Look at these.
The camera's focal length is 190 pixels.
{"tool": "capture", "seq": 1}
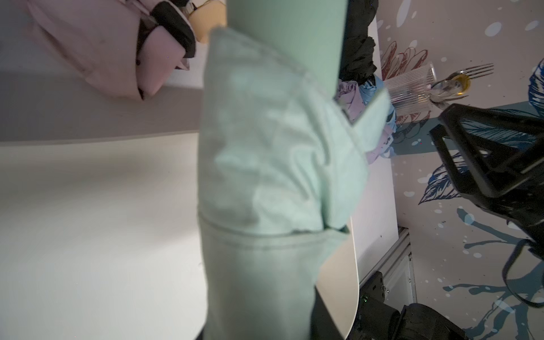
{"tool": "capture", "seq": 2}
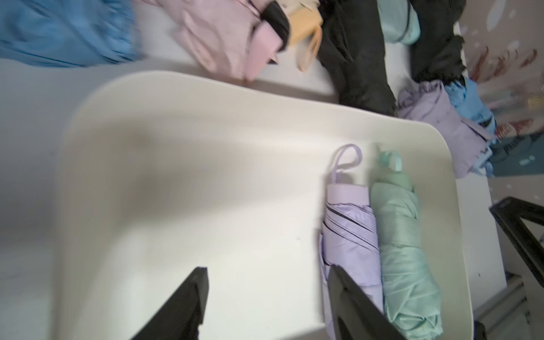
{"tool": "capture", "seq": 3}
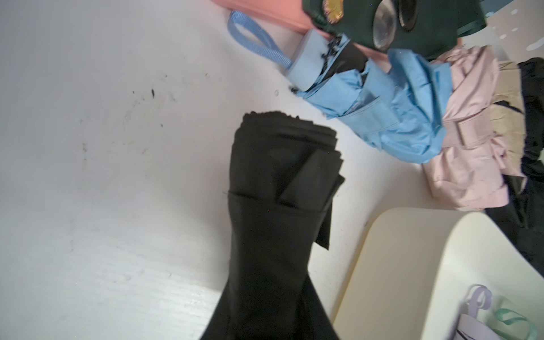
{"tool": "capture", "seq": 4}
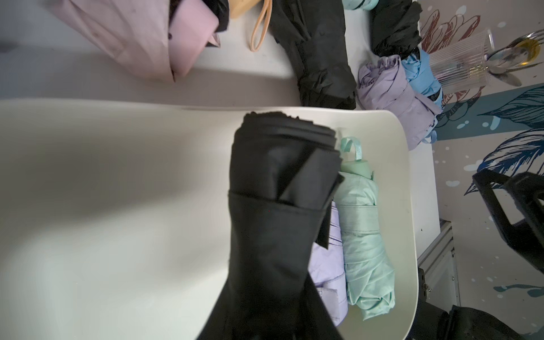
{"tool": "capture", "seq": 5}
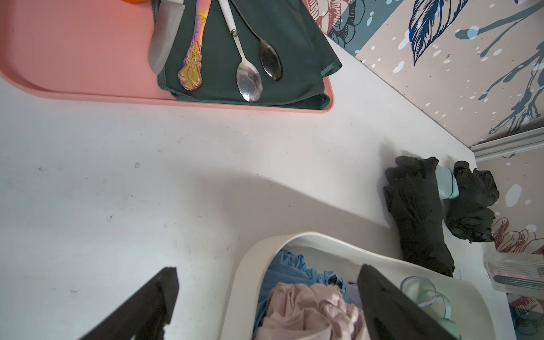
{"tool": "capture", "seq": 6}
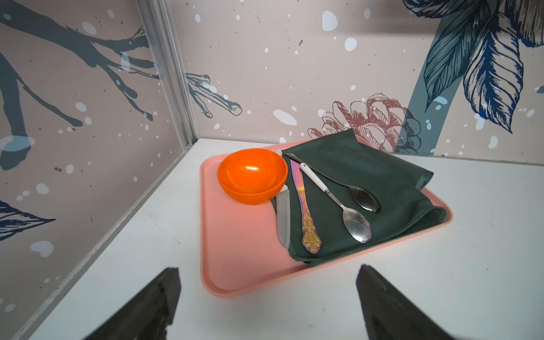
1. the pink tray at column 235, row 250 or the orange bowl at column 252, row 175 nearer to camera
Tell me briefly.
Looks like the pink tray.
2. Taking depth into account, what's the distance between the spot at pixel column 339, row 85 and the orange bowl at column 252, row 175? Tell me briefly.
Best guess: 10.9in.
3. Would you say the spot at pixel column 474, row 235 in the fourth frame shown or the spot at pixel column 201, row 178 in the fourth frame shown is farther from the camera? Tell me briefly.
Looks like the spot at pixel column 474, row 235 in the fourth frame shown.
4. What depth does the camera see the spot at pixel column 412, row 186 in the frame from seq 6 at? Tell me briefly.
The depth is 12.7in.
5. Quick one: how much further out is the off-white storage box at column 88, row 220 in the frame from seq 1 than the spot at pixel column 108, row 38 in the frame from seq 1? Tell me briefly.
My estimate is 1.1in.
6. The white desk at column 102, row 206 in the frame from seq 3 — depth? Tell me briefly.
That's 5.1in.
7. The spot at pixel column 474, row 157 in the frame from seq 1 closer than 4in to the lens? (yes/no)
no
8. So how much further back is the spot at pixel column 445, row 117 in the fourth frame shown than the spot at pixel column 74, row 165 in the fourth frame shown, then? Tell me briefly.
14.7in.
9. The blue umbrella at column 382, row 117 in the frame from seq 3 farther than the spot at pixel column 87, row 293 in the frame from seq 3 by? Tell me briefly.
Something like 1.5in.
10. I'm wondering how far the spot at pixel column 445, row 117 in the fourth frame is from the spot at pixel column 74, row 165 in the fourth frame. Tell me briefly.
Around 28.3in, point to point.
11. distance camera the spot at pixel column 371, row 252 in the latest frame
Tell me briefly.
About 10.1in.
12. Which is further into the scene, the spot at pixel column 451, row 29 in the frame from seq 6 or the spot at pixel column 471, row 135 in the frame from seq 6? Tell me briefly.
That would be the spot at pixel column 471, row 135 in the frame from seq 6.
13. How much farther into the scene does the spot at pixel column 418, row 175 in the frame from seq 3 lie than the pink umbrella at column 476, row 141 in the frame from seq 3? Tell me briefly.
1.7in more distance.
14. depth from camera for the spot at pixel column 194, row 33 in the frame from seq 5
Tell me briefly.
Somewhere near 9.3in.
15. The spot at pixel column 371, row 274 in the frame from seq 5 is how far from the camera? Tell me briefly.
I'd estimate 3.3in.
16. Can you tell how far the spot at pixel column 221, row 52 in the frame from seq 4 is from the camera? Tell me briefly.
It's about 7.6in away.
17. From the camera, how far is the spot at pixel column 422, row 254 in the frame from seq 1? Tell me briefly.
I'd estimate 22.8in.
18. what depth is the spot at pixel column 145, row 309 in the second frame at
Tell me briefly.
Roughly 6.3in.
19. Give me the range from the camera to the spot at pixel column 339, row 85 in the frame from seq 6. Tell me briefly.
I'd estimate 16.8in.
